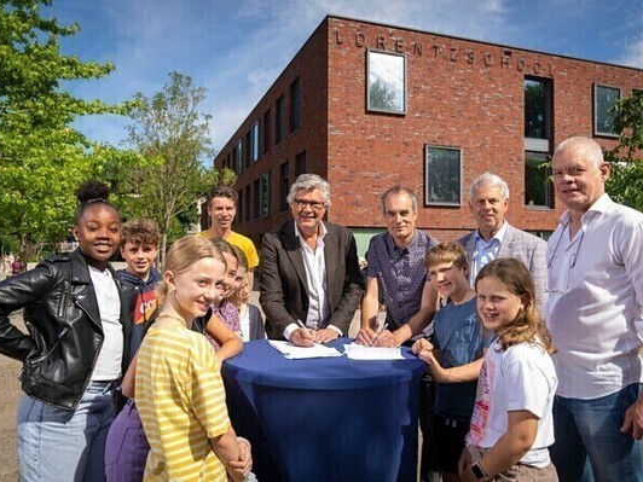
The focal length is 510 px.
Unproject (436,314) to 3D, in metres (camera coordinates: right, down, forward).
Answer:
(0.64, 0.41, 2.83)

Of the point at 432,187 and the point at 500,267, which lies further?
the point at 432,187

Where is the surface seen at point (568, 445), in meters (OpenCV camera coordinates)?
(1.15, 0.95, 2.37)

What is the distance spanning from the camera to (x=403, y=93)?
1640 centimetres

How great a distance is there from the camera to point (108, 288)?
251 centimetres

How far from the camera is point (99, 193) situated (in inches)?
104

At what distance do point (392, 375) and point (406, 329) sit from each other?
856 millimetres

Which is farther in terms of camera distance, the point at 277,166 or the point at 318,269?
the point at 277,166

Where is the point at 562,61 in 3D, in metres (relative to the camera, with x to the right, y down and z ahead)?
(9.03, -6.75, 19.01)

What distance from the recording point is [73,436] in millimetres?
2255

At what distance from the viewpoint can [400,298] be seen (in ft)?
11.0

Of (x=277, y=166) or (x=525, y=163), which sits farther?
(x=277, y=166)

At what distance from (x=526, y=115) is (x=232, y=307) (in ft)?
60.1

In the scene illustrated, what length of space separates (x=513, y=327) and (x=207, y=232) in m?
3.32

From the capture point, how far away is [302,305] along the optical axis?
3.57 metres

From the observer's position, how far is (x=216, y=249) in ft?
6.97

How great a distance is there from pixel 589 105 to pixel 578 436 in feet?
67.2

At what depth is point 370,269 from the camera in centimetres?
355

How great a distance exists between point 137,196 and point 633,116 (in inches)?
817

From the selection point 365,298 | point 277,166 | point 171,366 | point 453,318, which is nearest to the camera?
point 171,366

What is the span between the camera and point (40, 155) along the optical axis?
37.8 feet

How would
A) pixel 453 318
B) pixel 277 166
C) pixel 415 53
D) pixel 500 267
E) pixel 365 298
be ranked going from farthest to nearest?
pixel 277 166
pixel 415 53
pixel 365 298
pixel 453 318
pixel 500 267

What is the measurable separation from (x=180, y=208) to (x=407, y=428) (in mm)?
23288
